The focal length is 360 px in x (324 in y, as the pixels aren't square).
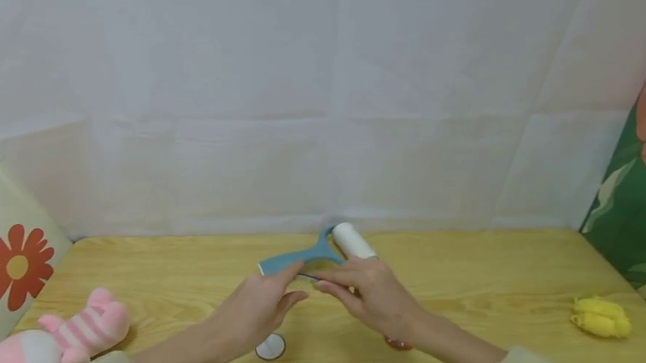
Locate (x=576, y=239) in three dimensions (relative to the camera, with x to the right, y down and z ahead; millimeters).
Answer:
(486, 125, 722)

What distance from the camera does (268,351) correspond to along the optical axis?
0.491m

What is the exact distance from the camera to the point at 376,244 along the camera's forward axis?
0.694 meters

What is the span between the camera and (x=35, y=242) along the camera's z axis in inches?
21.58

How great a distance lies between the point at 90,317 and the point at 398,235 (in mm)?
541

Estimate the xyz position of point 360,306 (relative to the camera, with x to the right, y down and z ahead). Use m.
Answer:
(0.042, 0.156, 0.399)

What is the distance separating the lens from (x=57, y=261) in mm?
604

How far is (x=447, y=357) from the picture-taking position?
359 millimetres

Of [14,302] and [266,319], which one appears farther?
[14,302]

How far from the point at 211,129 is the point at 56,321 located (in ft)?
1.259

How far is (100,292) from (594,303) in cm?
74.3

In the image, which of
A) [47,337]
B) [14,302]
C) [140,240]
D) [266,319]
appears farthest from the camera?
[140,240]

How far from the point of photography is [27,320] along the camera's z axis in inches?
20.02

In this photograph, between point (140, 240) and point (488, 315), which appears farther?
point (140, 240)

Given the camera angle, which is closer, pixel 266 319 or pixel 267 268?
pixel 266 319

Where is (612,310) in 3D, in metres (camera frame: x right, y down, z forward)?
(0.421, 0.208, 0.544)

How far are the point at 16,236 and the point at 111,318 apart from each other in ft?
0.734

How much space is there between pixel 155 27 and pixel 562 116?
25.44 inches

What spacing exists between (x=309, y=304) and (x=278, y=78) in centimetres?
39.6

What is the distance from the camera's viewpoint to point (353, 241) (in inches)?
25.31

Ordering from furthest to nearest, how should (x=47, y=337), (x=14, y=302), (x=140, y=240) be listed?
(x=140, y=240)
(x=14, y=302)
(x=47, y=337)

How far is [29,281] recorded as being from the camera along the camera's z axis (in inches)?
21.20

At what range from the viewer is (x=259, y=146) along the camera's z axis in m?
0.594
